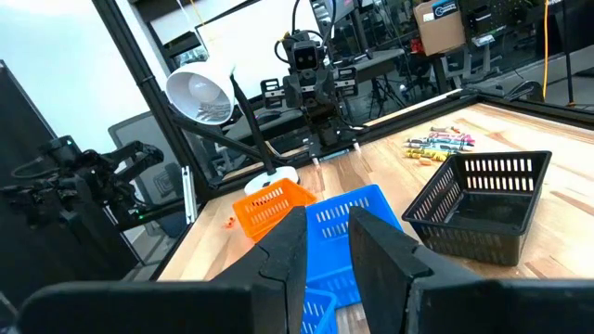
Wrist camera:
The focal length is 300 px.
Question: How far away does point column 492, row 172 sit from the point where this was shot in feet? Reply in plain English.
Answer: About 1.3 feet.

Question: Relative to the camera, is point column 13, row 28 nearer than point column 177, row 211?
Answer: No.

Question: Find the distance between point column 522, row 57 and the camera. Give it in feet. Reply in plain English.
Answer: It's about 11.0 feet away.

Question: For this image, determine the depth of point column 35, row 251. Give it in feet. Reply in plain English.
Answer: Its depth is about 5.9 feet.

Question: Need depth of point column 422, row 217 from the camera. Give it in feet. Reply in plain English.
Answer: Around 1.1 feet.

